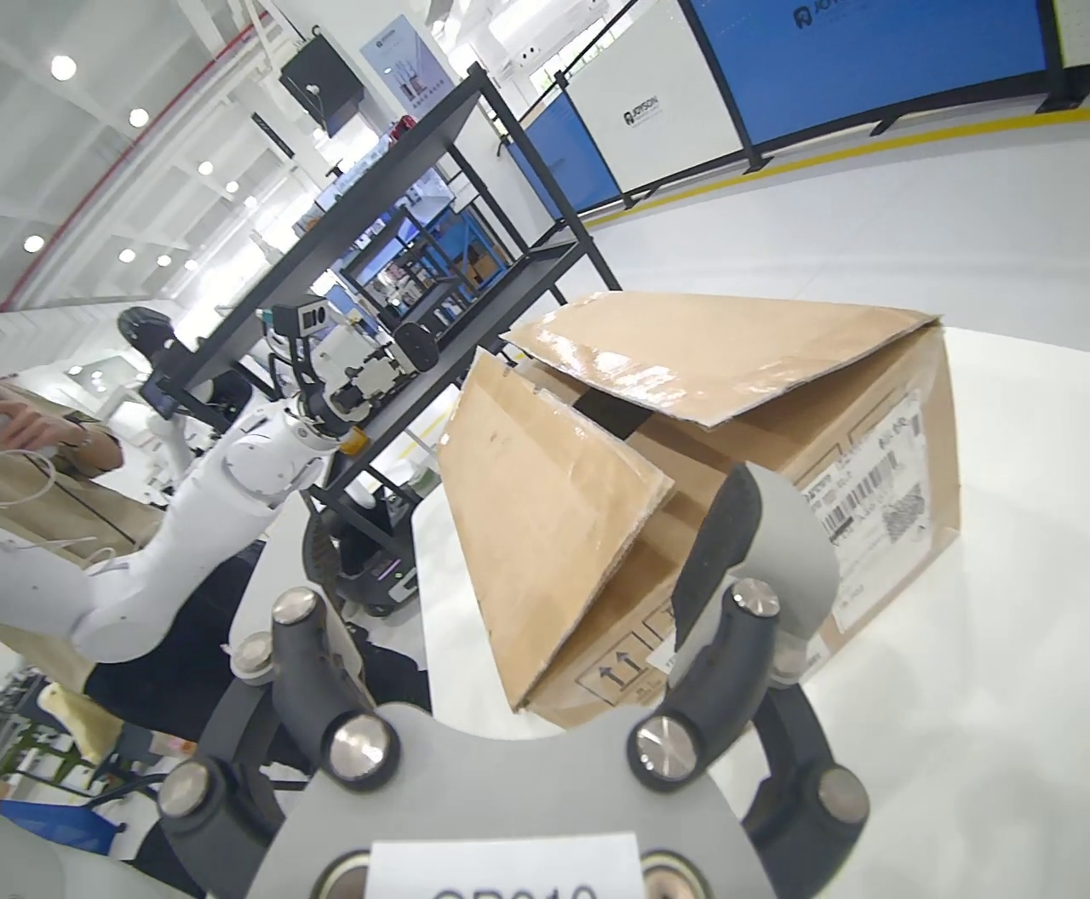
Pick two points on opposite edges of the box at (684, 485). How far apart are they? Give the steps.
Real span ≈ 28.1 cm
Edges: (460, 540), (954, 420)
Span in pixels = √((954 − 460)² + (540 − 420)²) = 508 px
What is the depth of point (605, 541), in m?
0.17
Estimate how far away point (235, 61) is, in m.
3.57
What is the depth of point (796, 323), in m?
0.20
